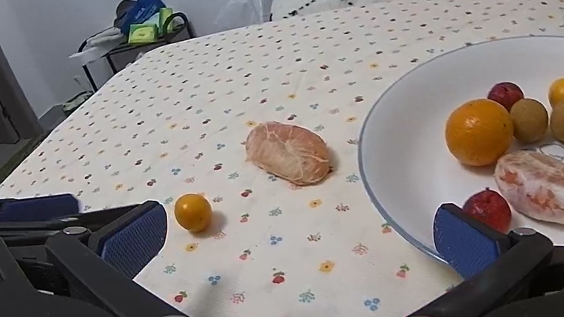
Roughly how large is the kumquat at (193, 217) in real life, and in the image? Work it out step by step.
Real size ≈ 2.5 cm
Edges: (190, 193), (195, 233)
Size in the image = √((195 − 190)² + (233 − 193)²) = 40 px
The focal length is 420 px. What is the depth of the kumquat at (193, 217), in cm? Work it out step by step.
Depth = focal length × real size / size in the image = 420 × 2.5 / 40 = 26.2 cm
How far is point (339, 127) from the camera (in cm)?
31.0
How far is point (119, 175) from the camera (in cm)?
33.7
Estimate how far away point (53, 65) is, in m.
2.408
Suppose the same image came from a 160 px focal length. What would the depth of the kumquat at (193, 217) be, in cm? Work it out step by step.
Depth = focal length × real size / size in the image = 160 × 2.5 / 40 = 10.0 cm
